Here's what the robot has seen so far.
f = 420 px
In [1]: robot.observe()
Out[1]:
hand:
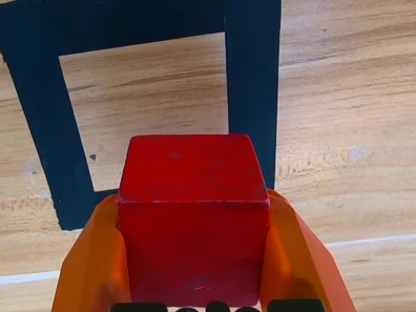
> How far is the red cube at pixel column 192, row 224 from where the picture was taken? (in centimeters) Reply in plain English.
The camera sees the red cube at pixel column 192, row 224 at a depth of 11.3 cm.
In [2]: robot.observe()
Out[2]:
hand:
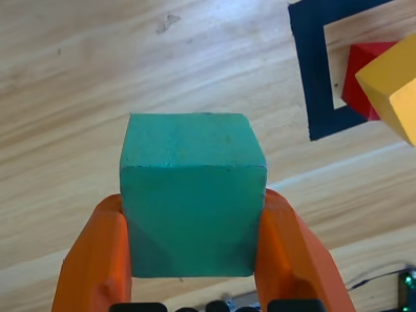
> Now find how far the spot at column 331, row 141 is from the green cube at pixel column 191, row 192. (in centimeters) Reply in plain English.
The straight-line distance between the green cube at pixel column 191, row 192 and the spot at column 331, row 141 is 23.7 cm.
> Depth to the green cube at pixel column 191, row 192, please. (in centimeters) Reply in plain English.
The estimated depth of the green cube at pixel column 191, row 192 from the camera is 11.6 cm.
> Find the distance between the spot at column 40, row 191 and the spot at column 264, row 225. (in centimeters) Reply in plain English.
The distance from the spot at column 40, row 191 to the spot at column 264, row 225 is 23.9 cm.
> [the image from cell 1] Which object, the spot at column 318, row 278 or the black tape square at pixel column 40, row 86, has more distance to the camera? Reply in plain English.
Ranking the spot at column 318, row 278 and the black tape square at pixel column 40, row 86 by depth, the farther comes out as the black tape square at pixel column 40, row 86.
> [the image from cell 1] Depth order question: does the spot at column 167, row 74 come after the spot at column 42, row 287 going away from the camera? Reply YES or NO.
NO.
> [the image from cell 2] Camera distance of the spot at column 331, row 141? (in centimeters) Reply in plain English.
Measured from the camera, the spot at column 331, row 141 is 33.0 cm away.
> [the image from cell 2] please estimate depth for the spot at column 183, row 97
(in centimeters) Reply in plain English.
From the lens, the spot at column 183, row 97 is about 29.3 cm away.
